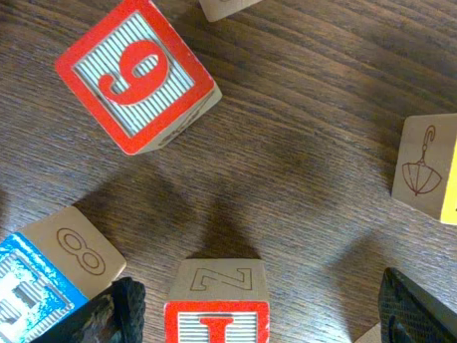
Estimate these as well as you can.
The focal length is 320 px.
* **the red-faced cube at (x=131, y=70) forward distance from tips along the approach axis:** 0.6 in
* **wrist cam up-down from the gripper's centerline to the red-faced cube at (x=131, y=70):** 2.4 in up
* **the red-faced cube at (x=131, y=70) lateral side vs the fingertips:** Left
